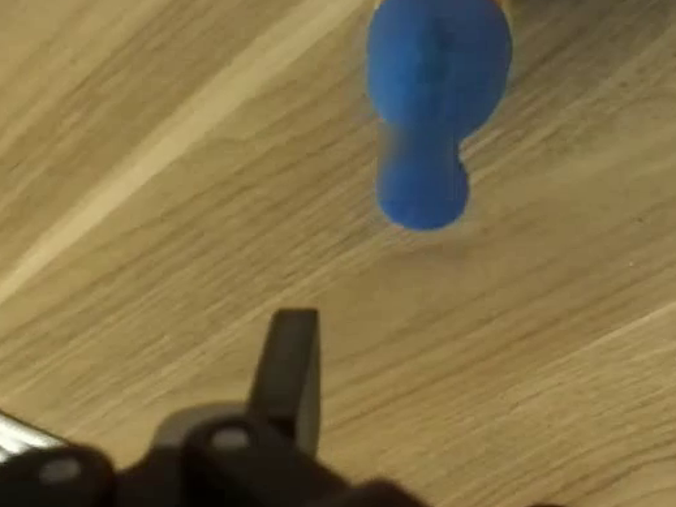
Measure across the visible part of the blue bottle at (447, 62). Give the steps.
Physical size ~ 3.1 cm
Edges: (365, 62), (511, 62)
Size in the image = 511 - 365 = 146 px
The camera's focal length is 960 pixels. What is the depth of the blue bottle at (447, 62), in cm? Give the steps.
Depth = focal length * physical size / size in the image = 960 * 3.1 / 146 = 20.4 cm
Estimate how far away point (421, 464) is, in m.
0.411
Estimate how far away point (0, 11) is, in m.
0.288
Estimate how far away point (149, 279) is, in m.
0.356
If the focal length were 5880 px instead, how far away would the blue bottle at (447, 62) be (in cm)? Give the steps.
Depth = focal length * physical size / size in the image = 5880 * 3.1 / 146 = 124.8 cm
